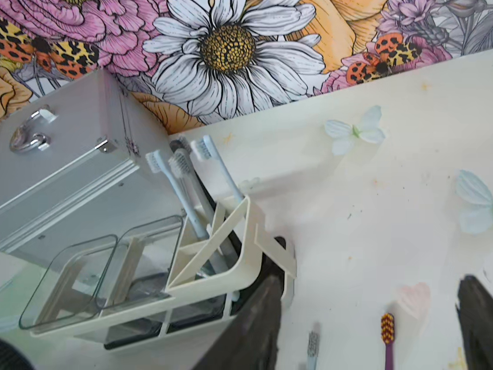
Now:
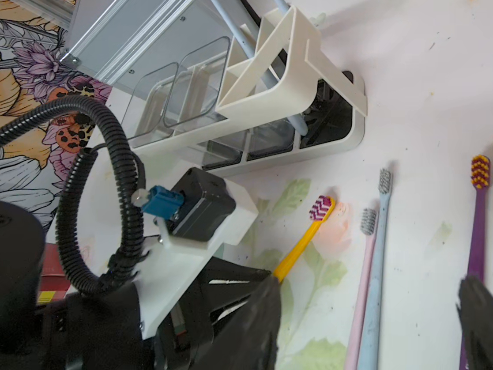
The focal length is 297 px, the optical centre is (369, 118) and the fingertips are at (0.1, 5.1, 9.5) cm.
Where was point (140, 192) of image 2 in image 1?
out of view
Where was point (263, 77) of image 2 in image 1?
[212, 256]
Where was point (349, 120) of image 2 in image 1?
[281, 284]
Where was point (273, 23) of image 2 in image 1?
[229, 209]
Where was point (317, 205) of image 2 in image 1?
out of view
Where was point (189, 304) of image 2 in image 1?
out of view
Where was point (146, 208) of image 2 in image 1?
out of view
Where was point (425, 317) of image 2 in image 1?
out of view
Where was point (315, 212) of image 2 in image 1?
out of view
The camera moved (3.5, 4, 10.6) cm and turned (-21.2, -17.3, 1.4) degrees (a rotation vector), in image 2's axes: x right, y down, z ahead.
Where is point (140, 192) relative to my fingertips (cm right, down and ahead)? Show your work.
In image 1: out of view, so can't triangulate
Depth ≈ 16.5 cm
Right of the camera ≈ -12.8 cm
Down from the camera ≈ 3.8 cm
From the fingertips = (right, down, depth) - fingertips = (-12.8, 3.8, 16.5) - (0.1, 5.1, 9.5) = (-12.9, -1.3, 7.0) cm
Between the fingers? no
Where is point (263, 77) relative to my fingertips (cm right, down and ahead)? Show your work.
In image 1: (212, 256)
Lens distortion: small
With the camera's turn undone = (212, 256) rotated by (21.2, 17.3, -1.4) degrees = (324, 132)
Parallax in x = 324 - 263 = 61 px
Pixels from centre = 324 - 369 = -45 px
Depth = (focal length * move right - pixels from centre * move ahead) / parallax = (297 * 3.5 - (-45) * 10.6) / 61 = (1039.5 - (-477)) / 61 = 1516.5 / 61 = 24.9 cm
Right of the camera ≈ -8.9 cm
Down from the camera ≈ -3.2 cm
From the fingertips = (right, down, depth) - fingertips = (-8.9, -3.2, 24.9) - (0.1, 5.1, 9.5) = (-9.0, -8.3, 15.4) cm
Between the fingers? no
